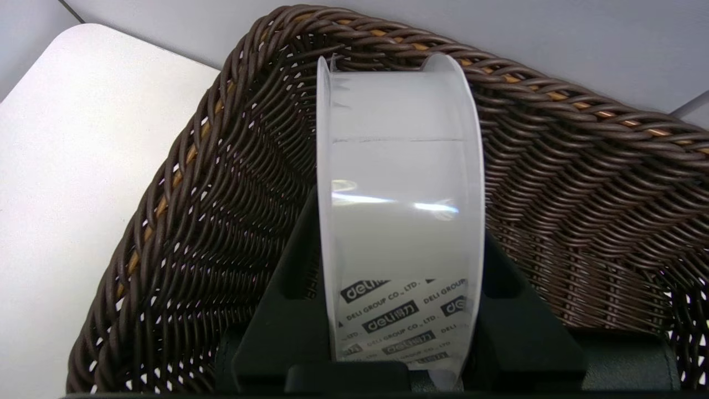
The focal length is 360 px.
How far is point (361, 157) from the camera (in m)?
0.076
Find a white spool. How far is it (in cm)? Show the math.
Position in the image: (400, 146)
Edges: (320, 225), (484, 220)
Size in pixels = √((484 - 320)² + (225 - 220)²) = 164 px
Physical size ≈ 3.4 cm
Distance = focal length × physical size / size in pixels = 360 × 3.4 / 164 = 7.5 cm
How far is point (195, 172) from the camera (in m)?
0.148
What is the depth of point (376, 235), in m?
0.072
